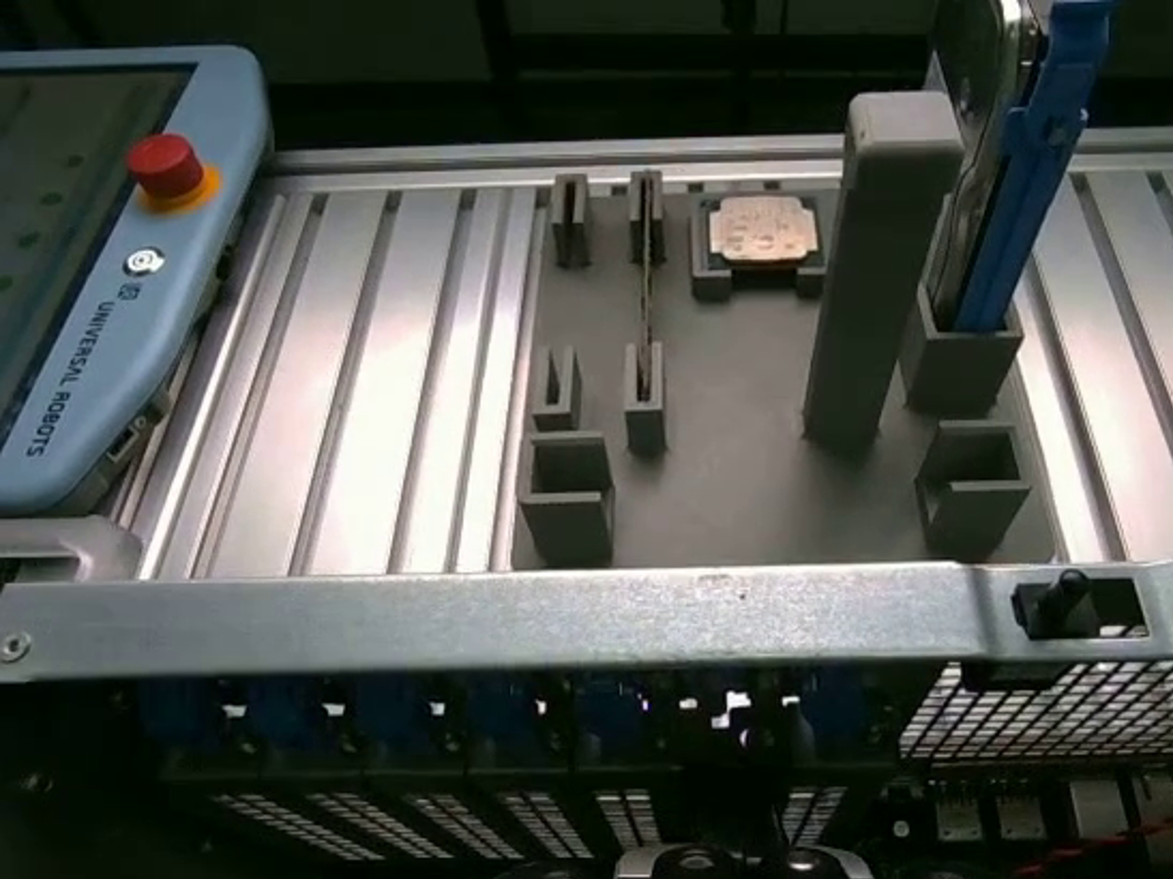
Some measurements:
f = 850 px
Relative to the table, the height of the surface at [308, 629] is 0.170 m.
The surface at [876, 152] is 0.144 m above the table.
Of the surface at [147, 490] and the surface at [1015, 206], the surface at [147, 490] is lower.
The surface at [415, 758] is 0.128 m above the table.
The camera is 0.288 m above the table.
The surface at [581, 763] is 0.127 m above the table.
